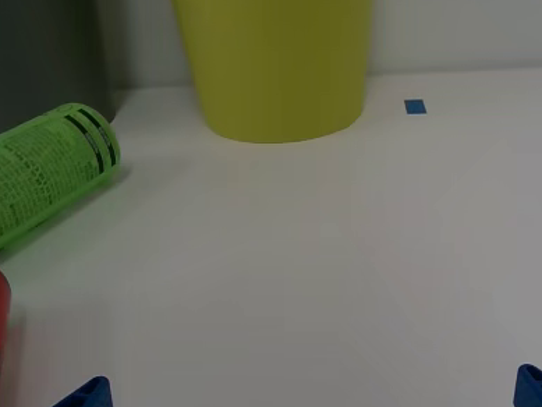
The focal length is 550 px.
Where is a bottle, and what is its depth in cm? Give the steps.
Location: (27, 176)
Edges: (10, 131), (58, 212)
Apparent size = sqrt((58 - 10)**2 + (212 - 131)**2) = 94 px
Actual size ~ 6.2 cm
Depth = focal length * actual size / apparent size = 550 * 6.2 / 94 = 36.3 cm
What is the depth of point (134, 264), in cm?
34.3
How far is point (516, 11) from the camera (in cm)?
59.1
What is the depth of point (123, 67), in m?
0.62
